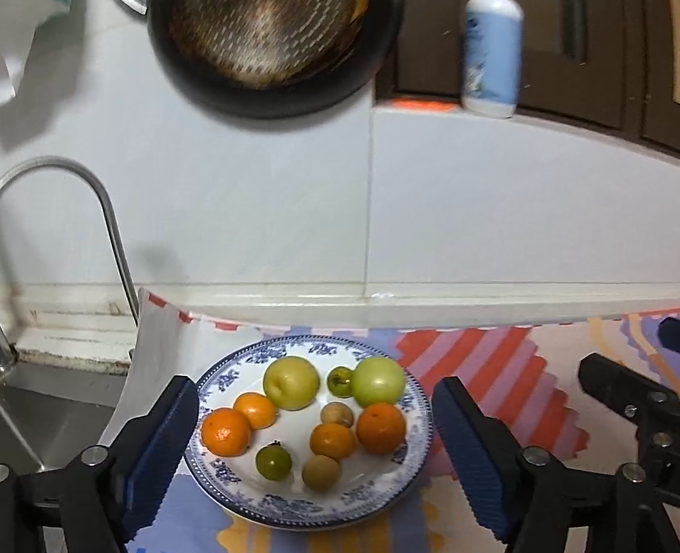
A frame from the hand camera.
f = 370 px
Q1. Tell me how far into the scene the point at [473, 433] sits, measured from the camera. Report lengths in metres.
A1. 0.085 m

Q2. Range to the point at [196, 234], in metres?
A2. 0.374 m

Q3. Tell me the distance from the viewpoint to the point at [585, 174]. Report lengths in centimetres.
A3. 35.0 cm

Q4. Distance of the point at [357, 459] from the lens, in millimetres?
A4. 275 mm

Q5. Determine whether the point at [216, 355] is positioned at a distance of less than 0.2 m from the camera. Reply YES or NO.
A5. NO

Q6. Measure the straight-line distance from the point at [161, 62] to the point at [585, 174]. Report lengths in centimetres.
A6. 45.8 cm

